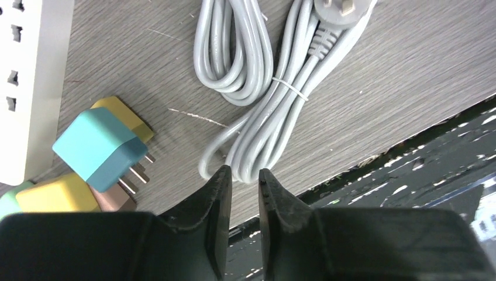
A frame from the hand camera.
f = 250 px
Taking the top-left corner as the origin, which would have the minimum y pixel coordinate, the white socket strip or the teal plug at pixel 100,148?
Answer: The white socket strip
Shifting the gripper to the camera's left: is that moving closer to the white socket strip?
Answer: Yes
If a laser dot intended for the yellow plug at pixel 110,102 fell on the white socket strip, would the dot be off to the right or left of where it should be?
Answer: Left
